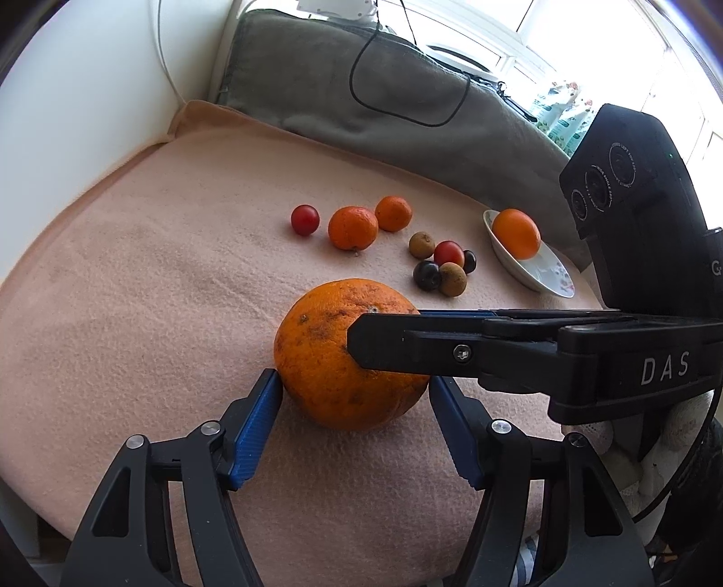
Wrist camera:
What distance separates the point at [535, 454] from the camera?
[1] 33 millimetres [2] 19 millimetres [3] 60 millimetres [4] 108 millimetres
[3]

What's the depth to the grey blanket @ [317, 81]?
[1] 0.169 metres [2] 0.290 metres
[2]

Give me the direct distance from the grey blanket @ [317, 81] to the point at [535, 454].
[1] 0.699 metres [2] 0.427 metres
[2]

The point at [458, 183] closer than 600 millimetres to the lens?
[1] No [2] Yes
[2]

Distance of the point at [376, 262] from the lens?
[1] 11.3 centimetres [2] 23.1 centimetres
[2]

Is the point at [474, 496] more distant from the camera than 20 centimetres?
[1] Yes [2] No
[2]

